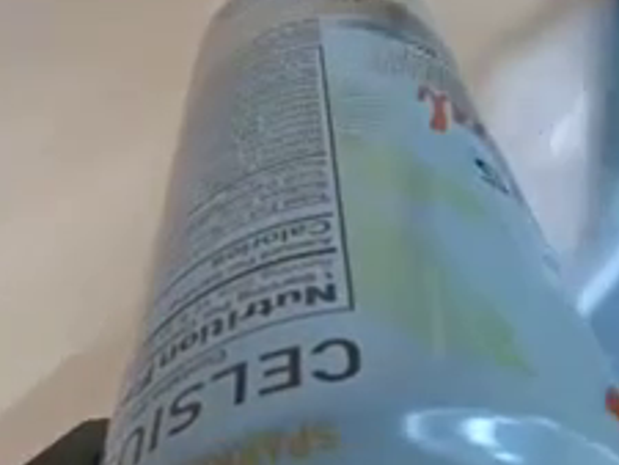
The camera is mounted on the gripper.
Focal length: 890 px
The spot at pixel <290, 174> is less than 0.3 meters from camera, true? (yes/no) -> yes
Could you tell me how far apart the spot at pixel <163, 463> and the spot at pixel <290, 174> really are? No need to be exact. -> The real-world distance between the spot at pixel <163, 463> and the spot at pixel <290, 174> is approximately 0.04 meters.
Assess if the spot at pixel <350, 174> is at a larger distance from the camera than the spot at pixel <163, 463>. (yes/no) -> yes
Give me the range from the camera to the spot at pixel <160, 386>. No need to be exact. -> The spot at pixel <160, 386> appears at a camera distance of 0.09 meters.
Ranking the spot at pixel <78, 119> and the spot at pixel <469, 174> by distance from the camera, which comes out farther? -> Comparing the spot at pixel <469, 174> and the spot at pixel <78, 119>, the more distant object is the spot at pixel <78, 119>.
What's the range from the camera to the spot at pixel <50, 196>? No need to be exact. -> In this image, the depth of the spot at pixel <50, 196> is roughly 0.31 meters.
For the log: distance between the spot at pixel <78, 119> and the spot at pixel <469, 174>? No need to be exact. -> Taking depth into account, the spot at pixel <78, 119> and the spot at pixel <469, 174> are 0.22 meters apart.
